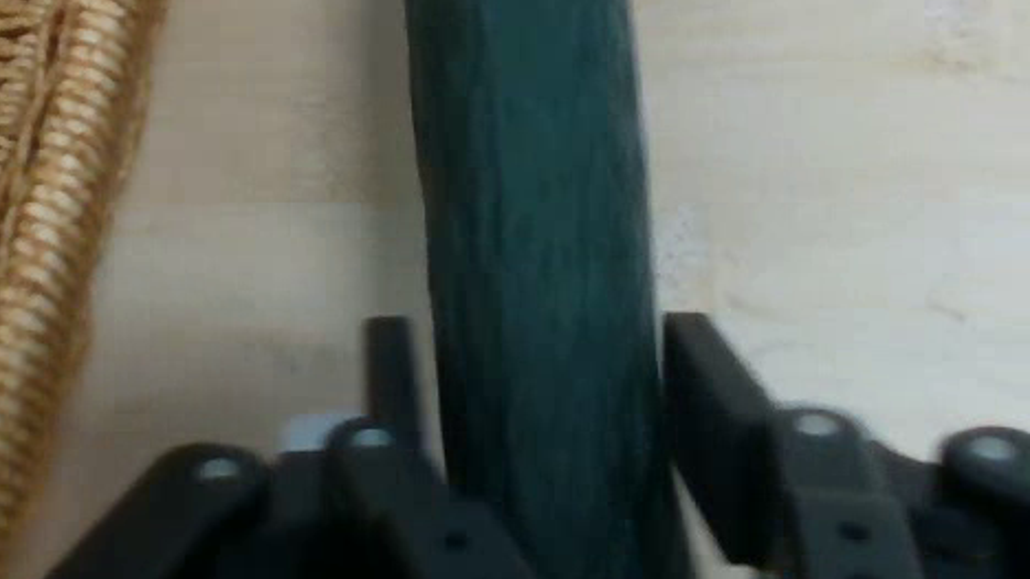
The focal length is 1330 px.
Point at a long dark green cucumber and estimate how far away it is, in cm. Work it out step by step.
Position in the image: (529, 133)
Opposite edges: (419, 161), (640, 140)
Apparent span = sqrt((640 - 419)^2 + (161 - 140)^2) = 222 px
Physical span: about 3.2 cm
Depth = focal length * physical span / apparent span = 1330 * 3.2 / 222 = 19.2 cm
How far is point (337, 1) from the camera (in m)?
0.265
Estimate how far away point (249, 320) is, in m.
0.246
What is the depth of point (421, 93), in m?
0.200
